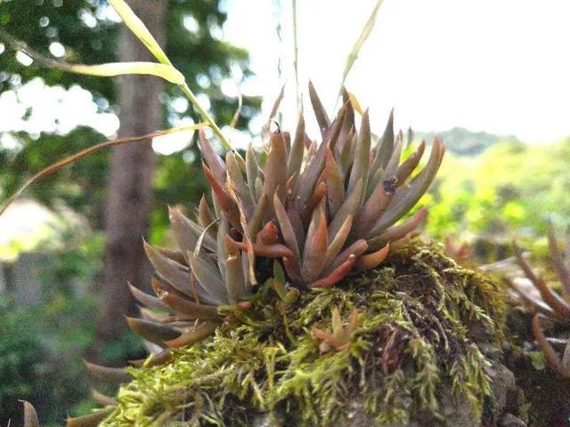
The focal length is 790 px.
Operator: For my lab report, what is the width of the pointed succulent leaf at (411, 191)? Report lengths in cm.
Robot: Approximately 0.7 centimeters
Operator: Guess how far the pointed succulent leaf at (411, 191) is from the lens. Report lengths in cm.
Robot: Approximately 27.0 centimeters
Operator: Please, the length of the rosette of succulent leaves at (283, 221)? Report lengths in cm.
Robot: Approximately 11.9 centimeters
